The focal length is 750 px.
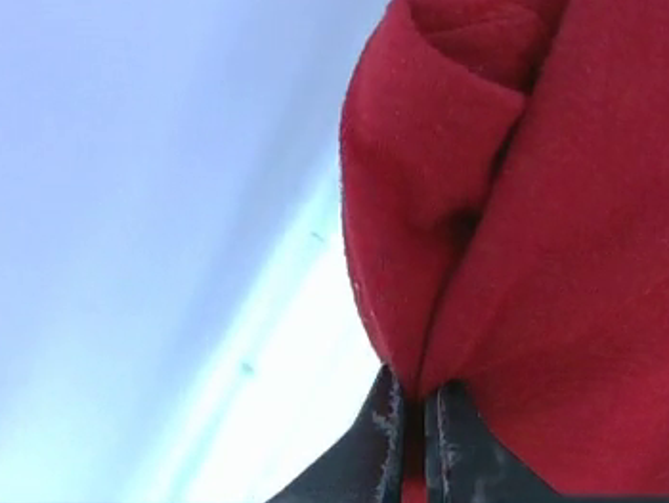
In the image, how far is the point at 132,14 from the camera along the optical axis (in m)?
0.174

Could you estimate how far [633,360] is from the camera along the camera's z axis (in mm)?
152

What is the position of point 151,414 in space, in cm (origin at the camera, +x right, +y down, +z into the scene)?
(-6.4, 5.8, 27.5)

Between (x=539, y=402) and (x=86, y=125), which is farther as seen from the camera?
(x=86, y=125)

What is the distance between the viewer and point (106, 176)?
0.645 feet

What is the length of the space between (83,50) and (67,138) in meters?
0.021

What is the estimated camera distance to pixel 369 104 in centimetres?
13.1

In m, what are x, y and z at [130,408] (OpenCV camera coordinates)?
(-0.069, 0.054, 0.266)

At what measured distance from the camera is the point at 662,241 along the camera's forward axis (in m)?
0.147

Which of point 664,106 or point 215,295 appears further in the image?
point 215,295

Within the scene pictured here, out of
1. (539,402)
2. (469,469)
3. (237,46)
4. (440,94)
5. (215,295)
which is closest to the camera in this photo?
(469,469)

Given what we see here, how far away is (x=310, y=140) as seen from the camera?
0.809 feet

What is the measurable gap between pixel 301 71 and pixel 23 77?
0.084 m

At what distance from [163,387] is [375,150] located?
0.547 ft

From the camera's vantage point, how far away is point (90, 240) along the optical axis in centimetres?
20.6

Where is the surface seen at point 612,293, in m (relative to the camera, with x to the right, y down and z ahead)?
(0.057, 0.008, 0.147)

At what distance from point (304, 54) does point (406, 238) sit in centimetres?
10.6

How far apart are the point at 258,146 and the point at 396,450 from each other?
0.490 ft

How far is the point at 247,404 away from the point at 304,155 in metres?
0.092

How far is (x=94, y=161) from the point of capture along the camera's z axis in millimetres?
191

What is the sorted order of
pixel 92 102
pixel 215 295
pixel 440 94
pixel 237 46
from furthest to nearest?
pixel 215 295
pixel 237 46
pixel 92 102
pixel 440 94

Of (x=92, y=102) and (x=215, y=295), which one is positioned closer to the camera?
(x=92, y=102)

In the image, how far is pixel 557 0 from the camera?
0.133 metres
